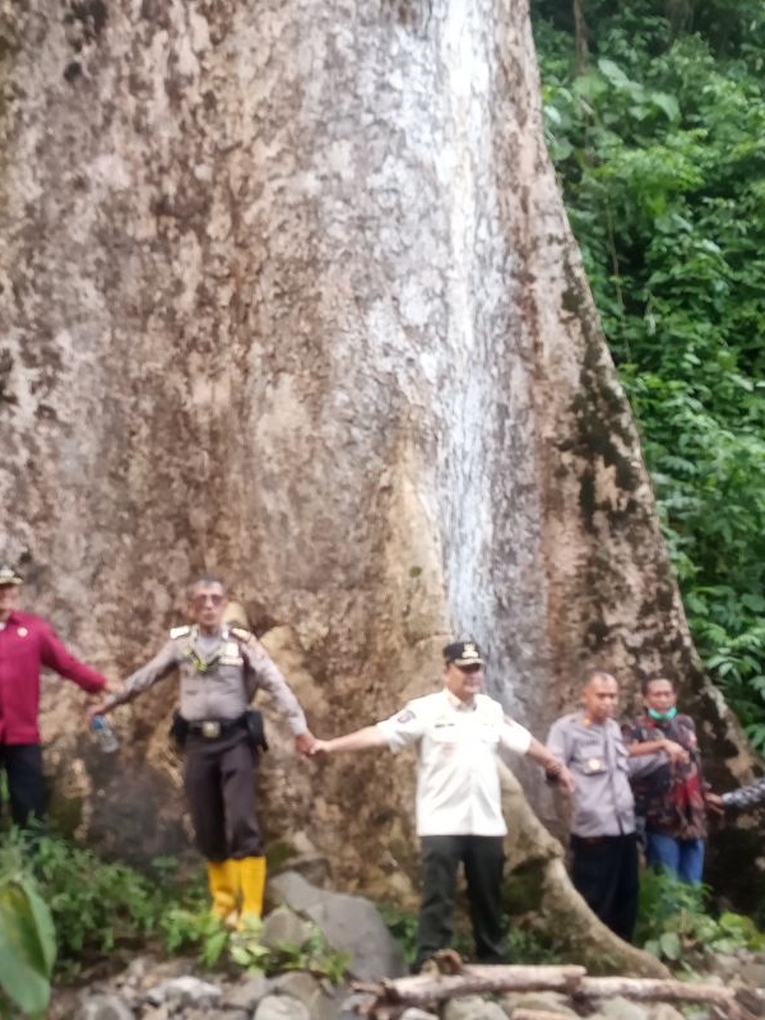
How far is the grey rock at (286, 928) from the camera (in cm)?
707.0
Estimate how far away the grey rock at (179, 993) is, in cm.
678.9
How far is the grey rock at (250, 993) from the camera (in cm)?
674.6
